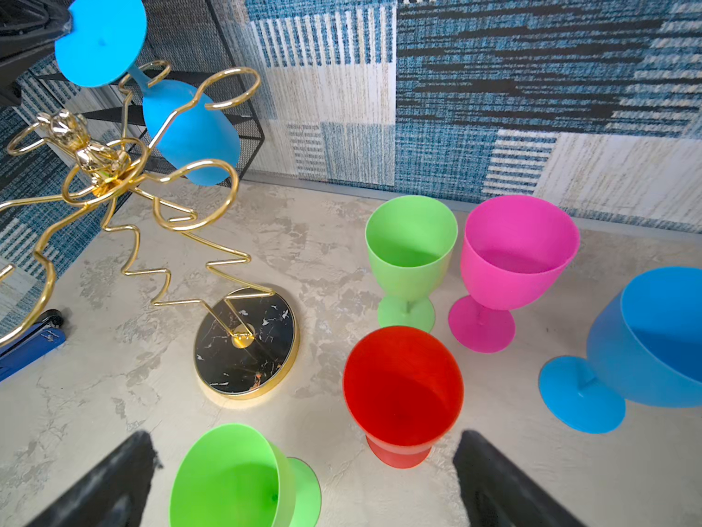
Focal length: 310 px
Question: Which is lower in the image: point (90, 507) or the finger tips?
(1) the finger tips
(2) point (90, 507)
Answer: 2

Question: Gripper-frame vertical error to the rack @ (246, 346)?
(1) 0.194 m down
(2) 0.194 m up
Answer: 1

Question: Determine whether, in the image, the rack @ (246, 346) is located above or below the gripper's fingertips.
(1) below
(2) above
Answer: 2

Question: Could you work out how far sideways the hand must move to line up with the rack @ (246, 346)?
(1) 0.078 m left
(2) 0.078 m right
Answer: 1

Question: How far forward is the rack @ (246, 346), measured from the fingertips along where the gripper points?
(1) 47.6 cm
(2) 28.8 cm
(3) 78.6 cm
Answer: 2

